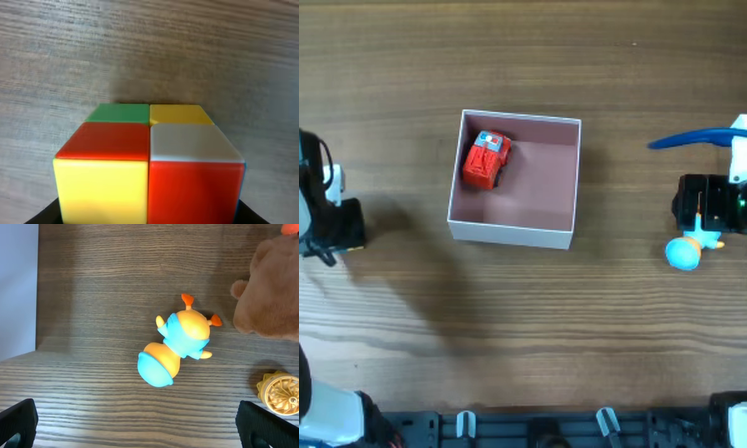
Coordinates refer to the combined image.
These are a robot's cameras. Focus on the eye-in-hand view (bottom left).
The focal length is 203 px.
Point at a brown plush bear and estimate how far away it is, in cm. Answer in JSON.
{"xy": [293, 286], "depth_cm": 17.5}
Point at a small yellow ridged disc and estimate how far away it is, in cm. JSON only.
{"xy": [283, 393], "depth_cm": 24.1}
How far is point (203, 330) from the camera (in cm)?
22.6
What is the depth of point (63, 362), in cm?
29.5
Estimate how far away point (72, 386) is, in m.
0.30
